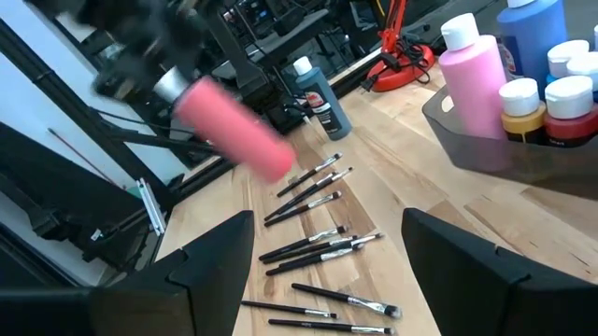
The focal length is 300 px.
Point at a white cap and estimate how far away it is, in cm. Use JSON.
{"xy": [570, 97], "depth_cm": 22.6}
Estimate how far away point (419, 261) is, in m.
0.094
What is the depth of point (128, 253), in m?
3.027
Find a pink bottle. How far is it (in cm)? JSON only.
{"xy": [470, 62], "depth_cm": 27.0}
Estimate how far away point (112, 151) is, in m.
0.699
